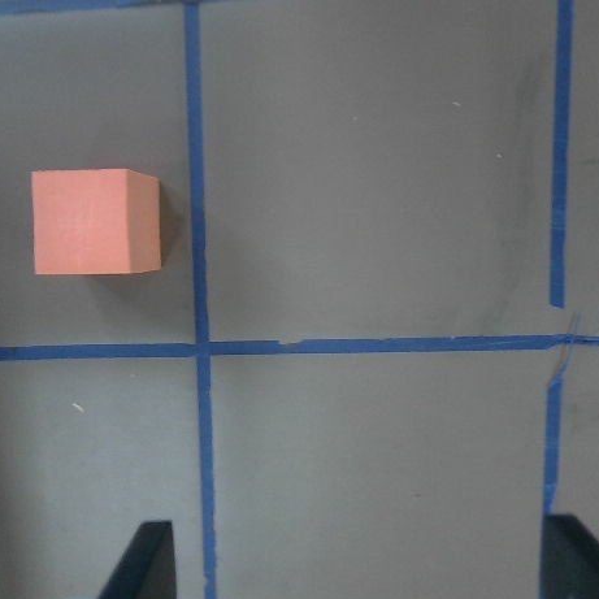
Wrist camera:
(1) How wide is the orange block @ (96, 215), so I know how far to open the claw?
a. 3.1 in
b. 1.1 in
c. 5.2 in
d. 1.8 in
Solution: a. 3.1 in
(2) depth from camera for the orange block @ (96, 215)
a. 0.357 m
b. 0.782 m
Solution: a. 0.357 m
